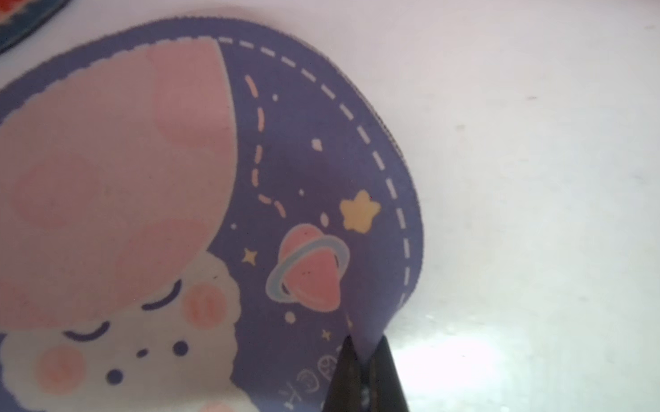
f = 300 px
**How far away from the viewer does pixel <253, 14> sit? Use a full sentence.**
The camera is separated from pixel <253, 14> by 11.2 cm.

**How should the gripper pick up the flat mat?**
Pinch it gently by its edge

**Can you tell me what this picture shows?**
A gripper is at the edge of a flat purple mat with a cute cartoon design, lying on a shiny white surface.

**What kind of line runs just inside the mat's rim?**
A pale dashed line that looks like stitching follows the rim.

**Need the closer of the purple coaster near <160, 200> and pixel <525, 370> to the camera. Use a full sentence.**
Between the purple coaster near <160, 200> and pixel <525, 370>, the one more in the foreground is the purple coaster near <160, 200>.

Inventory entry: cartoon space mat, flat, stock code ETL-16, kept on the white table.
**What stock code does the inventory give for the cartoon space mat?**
ETL-16

